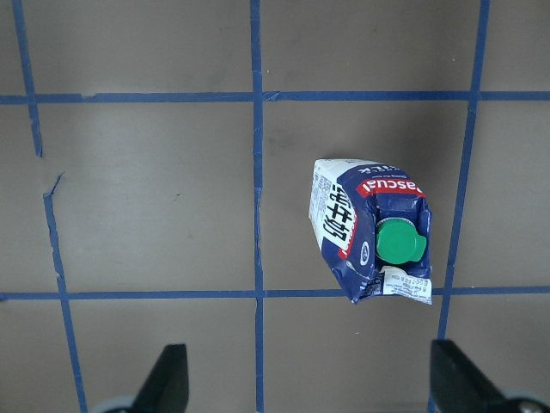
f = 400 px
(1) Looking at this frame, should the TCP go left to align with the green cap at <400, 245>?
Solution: No
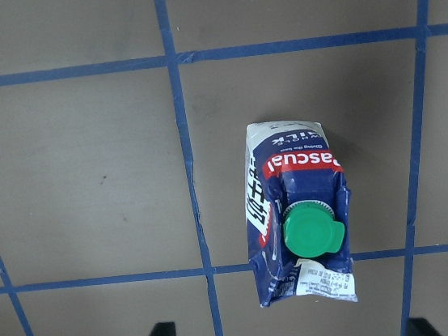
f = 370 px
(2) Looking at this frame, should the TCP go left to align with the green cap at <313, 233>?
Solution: No
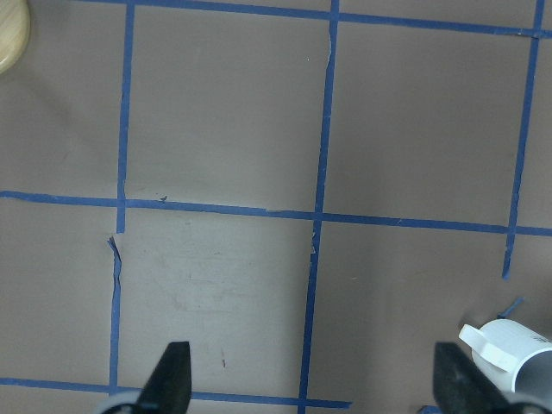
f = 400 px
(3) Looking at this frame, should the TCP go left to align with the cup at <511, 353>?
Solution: No
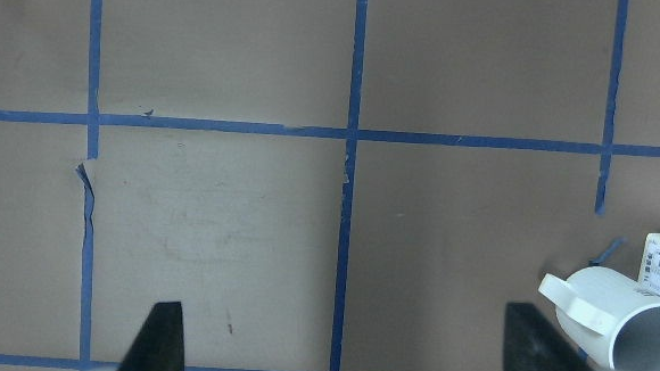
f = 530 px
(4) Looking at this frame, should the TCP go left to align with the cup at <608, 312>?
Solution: No
